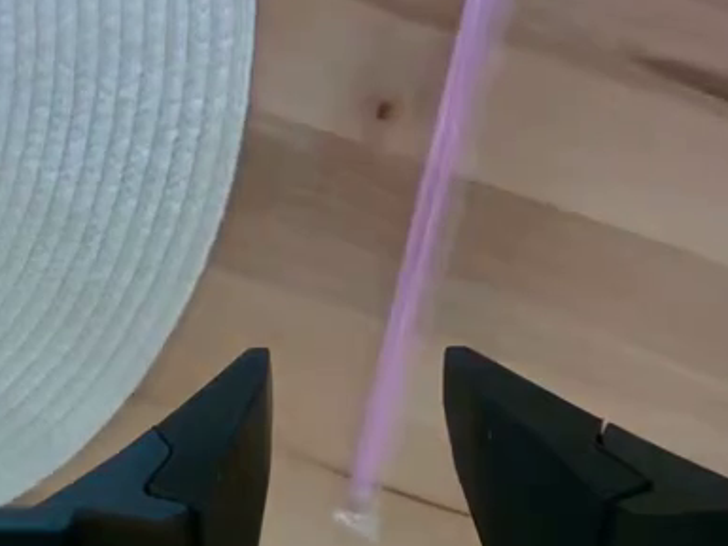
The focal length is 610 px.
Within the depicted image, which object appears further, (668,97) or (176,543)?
(668,97)

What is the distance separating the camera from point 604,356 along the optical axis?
0.176 metres

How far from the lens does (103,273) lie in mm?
168

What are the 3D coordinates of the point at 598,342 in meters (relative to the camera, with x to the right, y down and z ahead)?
(0.064, 0.019, 0.175)

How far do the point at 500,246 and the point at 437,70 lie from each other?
0.158 feet

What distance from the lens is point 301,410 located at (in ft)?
0.595

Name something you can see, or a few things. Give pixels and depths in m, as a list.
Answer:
- straw [420,263]: 0.169 m

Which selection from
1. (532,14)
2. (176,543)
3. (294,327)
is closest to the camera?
(176,543)

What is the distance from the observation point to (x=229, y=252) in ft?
0.552

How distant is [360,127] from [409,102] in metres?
0.014

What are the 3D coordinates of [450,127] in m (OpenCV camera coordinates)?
(0.022, -0.037, 0.159)

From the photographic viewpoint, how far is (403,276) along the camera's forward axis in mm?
170

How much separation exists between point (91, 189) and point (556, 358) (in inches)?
5.37

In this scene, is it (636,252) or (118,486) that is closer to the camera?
(118,486)

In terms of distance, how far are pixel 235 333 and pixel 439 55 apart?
9.2 centimetres

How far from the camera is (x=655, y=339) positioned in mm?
175

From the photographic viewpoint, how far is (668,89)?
0.157 meters

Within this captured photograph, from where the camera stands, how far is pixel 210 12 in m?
0.149
